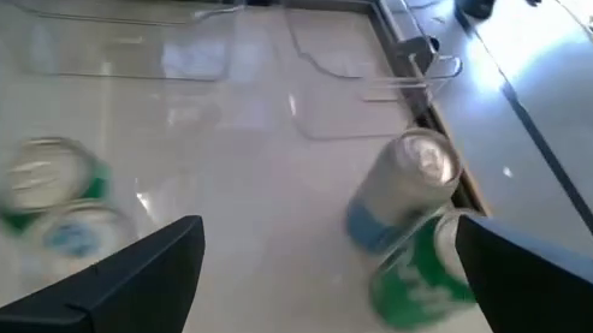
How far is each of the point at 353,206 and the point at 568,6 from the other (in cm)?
364.4

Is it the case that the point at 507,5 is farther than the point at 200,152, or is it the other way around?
the point at 507,5

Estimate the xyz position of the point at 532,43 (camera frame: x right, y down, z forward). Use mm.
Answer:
(1594, -839, 2623)

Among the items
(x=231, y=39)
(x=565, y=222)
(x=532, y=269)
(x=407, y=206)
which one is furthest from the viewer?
(x=565, y=222)

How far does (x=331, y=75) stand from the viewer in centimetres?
52.8

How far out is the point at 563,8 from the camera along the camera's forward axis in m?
3.003

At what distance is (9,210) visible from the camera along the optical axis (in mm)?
224

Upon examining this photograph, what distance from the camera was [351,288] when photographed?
366 millimetres

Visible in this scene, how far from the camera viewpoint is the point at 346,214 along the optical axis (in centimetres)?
41.0

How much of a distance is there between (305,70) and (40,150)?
13.84 inches

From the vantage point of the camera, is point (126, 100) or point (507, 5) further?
point (507, 5)

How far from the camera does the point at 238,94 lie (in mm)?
474

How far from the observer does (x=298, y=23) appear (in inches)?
22.82

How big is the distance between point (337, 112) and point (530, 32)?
112.19 inches

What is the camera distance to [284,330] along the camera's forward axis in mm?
332

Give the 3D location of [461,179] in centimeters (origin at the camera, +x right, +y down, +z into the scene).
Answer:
(19.0, 1.5, 45.1)

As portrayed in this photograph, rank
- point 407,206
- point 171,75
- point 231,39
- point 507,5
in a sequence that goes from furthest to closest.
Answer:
point 507,5 > point 231,39 > point 171,75 > point 407,206

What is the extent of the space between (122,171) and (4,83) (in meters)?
0.168

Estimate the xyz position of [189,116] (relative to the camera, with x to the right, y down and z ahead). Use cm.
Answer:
(-12.0, -5.7, 43.9)

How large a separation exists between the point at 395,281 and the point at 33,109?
0.389m

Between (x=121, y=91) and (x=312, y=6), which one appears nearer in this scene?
(x=121, y=91)

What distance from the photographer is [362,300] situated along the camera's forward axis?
362 millimetres

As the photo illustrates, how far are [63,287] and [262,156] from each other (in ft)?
1.194
